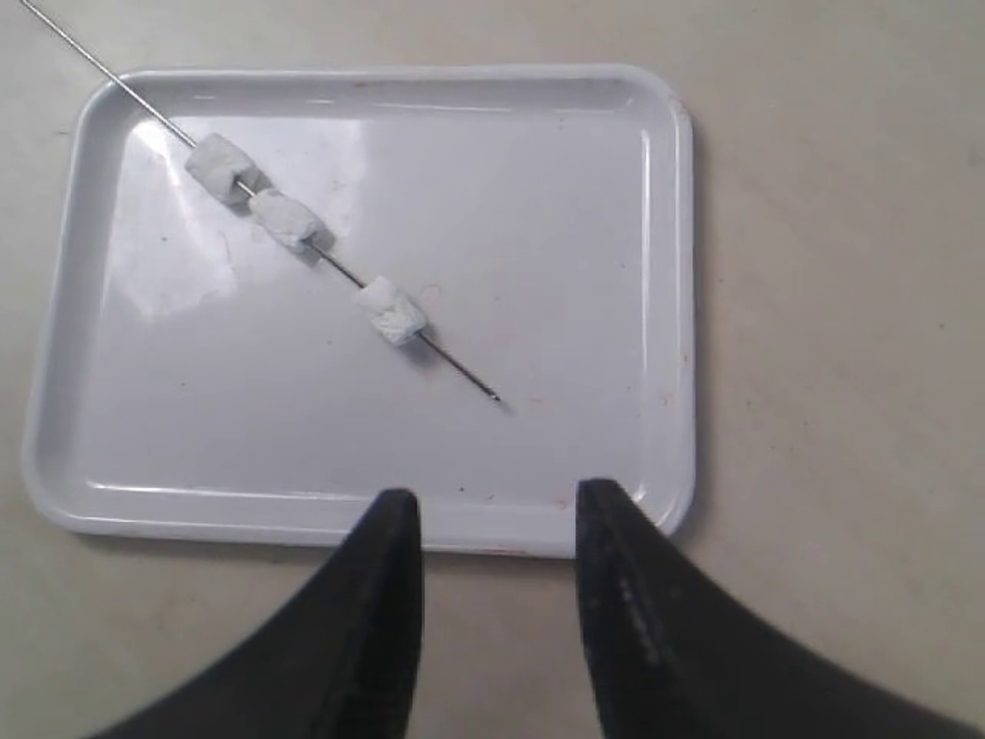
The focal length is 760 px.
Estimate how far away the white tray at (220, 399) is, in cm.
30.9
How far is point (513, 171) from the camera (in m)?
0.316
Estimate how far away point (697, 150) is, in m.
0.313
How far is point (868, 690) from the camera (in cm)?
6.4
